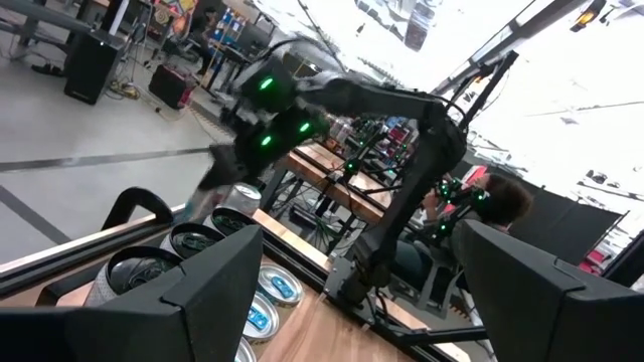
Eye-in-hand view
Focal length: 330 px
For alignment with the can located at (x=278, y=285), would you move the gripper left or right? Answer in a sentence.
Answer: Relative to the end effector, the can located at (x=278, y=285) falls on the left.
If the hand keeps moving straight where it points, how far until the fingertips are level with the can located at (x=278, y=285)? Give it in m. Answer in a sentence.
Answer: The remaining forward travel before the fingers are even with the can located at (x=278, y=285) is 0.166 m.
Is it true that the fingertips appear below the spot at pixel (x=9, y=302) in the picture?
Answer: No.
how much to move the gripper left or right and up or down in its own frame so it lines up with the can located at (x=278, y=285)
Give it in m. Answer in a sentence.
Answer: To line the gripper up with the can located at (x=278, y=285) in its own frame, it should move 0.055 m to the left and 0.145 m down.
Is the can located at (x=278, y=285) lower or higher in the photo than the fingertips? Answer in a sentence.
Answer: In the photo, the can located at (x=278, y=285) appears lower than the fingertips.
